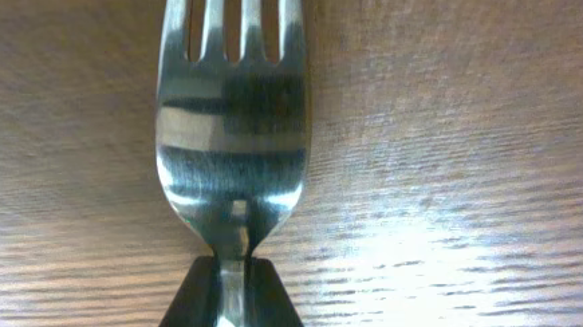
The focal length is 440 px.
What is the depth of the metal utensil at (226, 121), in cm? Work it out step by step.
True size ≈ 3.0 cm
Endpoints: (156, 124), (306, 118)
Size in pixels = √((306 - 156)² + (124 - 118)²) = 150 px
Depth = focal length · true size / size in pixels = 440 · 3.0 / 150 = 8.8 cm
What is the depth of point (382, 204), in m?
0.098
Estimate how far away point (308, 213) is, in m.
0.100
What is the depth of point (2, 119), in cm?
10.3
